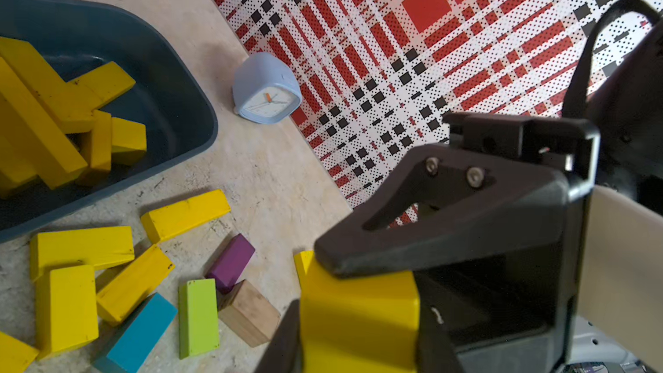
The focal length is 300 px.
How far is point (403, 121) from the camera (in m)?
0.66
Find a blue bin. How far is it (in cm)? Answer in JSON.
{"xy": [83, 34], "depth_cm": 29.4}
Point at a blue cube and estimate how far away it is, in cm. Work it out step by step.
Pixel: (121, 359)
Edges: (122, 326), (152, 350)
Apparent size = sqrt((152 - 122)^2 + (350 - 326)^2) = 38 px
Actual size ≈ 2.8 cm
Distance = focal length * actual size / apparent size = 300 * 2.8 / 38 = 22.1 cm
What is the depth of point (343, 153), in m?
0.71
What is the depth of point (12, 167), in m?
0.21
